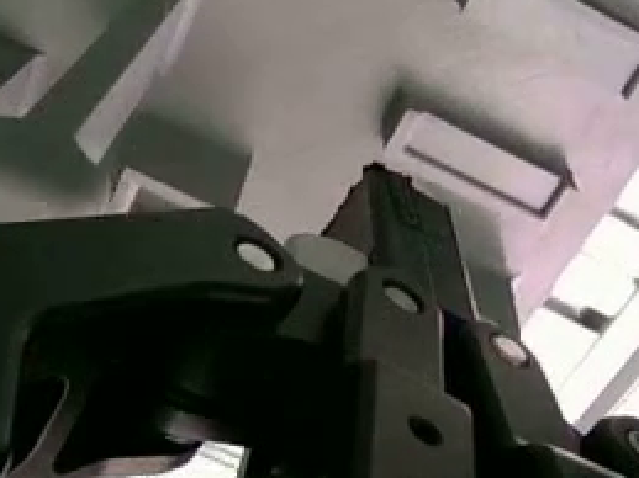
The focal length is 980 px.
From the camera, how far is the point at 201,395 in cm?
11.5

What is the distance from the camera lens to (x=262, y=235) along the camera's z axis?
0.412 feet

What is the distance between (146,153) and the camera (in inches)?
11.03

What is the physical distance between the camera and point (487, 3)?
0.878 ft

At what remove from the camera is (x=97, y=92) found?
0.196m

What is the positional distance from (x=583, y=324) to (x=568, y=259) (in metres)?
0.032

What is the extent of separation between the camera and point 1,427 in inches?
3.03

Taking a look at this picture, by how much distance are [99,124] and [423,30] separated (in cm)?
11.4

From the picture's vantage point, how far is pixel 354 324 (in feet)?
0.384

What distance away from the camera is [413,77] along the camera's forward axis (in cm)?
28.9

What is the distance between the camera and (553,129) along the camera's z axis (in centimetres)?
29.4

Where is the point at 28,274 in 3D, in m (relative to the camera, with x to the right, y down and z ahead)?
(-0.029, 0.004, 0.096)

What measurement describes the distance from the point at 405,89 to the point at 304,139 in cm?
3.4

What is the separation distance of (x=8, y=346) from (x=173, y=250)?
30 mm

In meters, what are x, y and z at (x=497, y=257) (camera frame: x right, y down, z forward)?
(0.057, 0.006, 0.315)

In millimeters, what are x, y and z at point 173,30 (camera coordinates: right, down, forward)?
(-40, -57, 273)

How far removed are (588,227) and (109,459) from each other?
22.9 cm
